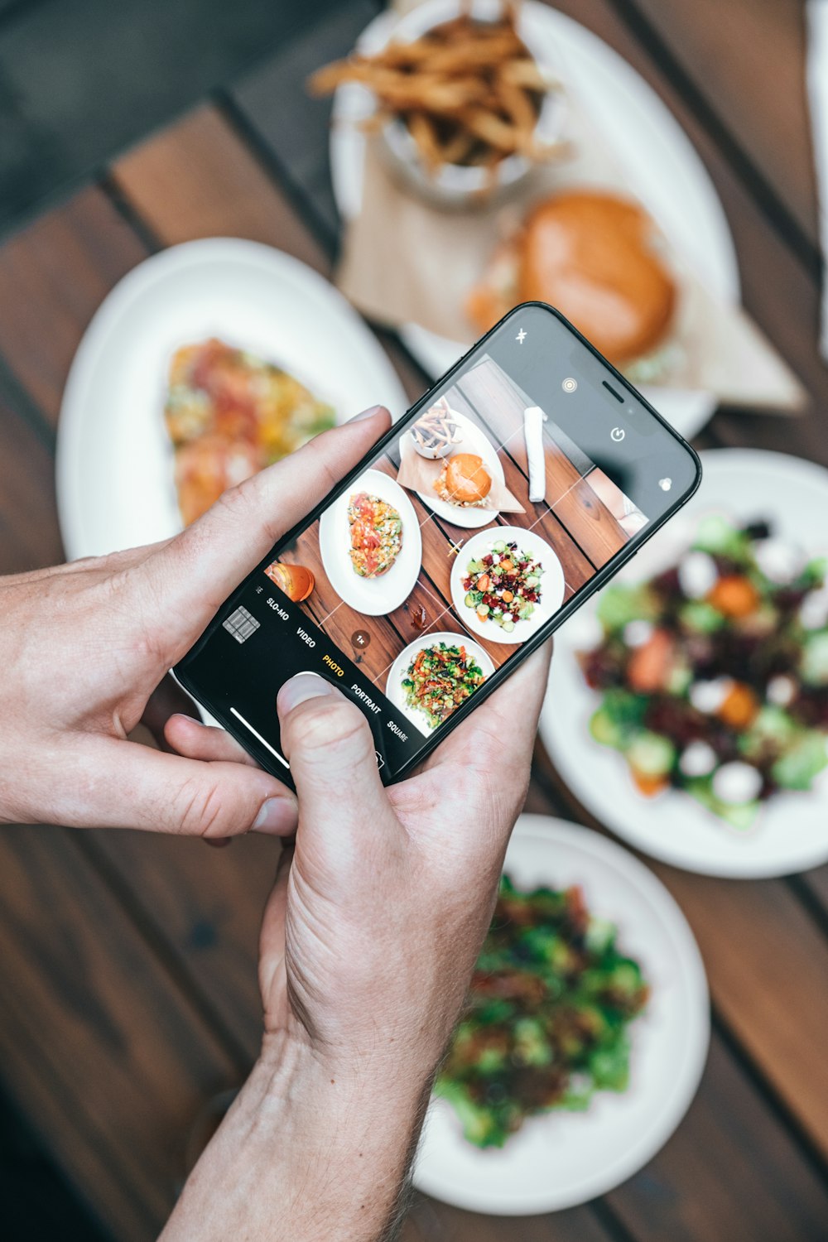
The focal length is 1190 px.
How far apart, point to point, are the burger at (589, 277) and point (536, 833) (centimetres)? 35 centimetres
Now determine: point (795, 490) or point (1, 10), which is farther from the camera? Point (1, 10)
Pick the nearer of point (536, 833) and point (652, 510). Point (652, 510)
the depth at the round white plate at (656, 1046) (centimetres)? 76 centimetres
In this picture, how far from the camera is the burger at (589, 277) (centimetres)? 74 centimetres
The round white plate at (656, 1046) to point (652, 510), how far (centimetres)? 39 centimetres
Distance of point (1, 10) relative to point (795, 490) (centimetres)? 66 centimetres
